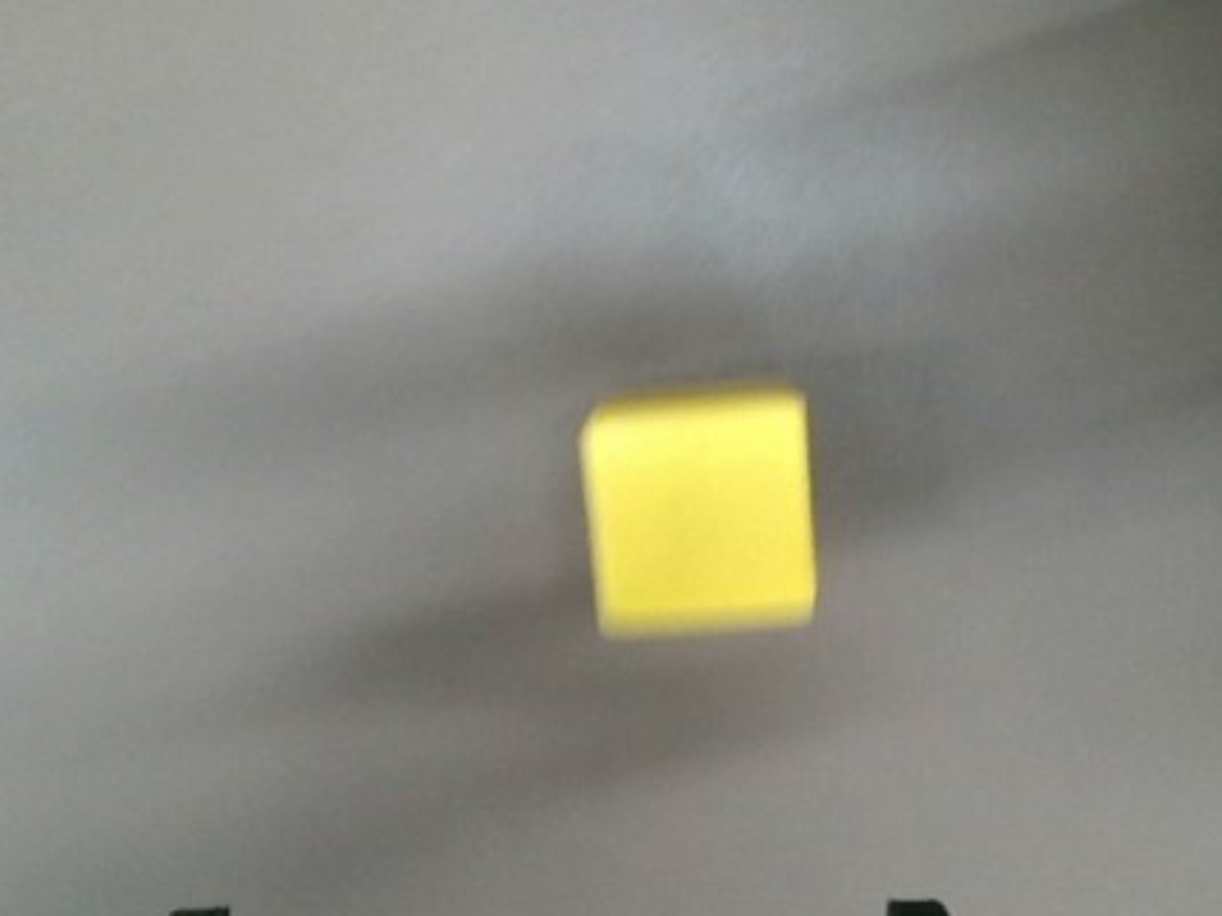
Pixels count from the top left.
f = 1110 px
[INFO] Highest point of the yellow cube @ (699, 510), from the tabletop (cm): 5.0
